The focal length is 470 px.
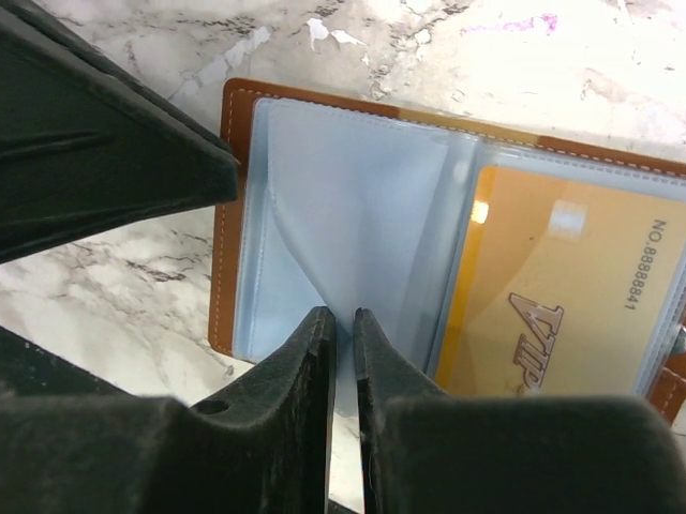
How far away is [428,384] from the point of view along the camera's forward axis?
0.085 meters

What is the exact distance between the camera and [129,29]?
6.95 inches

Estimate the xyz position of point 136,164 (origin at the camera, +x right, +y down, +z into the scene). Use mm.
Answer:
(-53, -24, 121)

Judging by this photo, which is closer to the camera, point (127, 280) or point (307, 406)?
point (307, 406)

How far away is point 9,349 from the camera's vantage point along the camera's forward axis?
251 millimetres

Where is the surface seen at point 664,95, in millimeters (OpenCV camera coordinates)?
(88, -44, 123)

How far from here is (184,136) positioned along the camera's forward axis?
0.122m

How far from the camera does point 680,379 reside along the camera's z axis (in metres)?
0.127

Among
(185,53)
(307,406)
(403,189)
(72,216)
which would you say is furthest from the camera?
(185,53)

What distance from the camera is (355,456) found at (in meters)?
0.188

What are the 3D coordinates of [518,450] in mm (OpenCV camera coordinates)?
(12, 13, 31)

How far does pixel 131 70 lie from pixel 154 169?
82mm

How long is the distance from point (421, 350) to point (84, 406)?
5.05 inches

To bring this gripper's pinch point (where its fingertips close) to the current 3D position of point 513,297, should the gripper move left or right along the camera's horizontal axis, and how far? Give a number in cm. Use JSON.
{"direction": "right", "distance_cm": 5.1}

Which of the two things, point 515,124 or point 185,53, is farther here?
point 185,53

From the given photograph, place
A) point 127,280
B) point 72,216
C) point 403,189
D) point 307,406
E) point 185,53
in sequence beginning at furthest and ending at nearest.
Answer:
point 127,280, point 185,53, point 403,189, point 72,216, point 307,406

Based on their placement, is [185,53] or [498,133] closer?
[498,133]

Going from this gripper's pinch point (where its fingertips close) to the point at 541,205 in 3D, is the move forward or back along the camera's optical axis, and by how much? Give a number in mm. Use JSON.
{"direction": "back", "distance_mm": 21}

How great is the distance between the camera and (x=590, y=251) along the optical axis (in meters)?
0.126

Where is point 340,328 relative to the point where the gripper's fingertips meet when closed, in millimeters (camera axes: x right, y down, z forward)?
(-1, 4, 8)

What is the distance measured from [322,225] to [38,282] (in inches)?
6.31

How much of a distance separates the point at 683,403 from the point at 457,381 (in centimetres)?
6.5

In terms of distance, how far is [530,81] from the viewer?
134 mm

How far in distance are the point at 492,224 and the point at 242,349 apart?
10.5 centimetres

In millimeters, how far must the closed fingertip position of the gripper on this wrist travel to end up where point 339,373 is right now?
26

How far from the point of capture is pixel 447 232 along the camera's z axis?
141 millimetres

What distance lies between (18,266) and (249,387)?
204mm
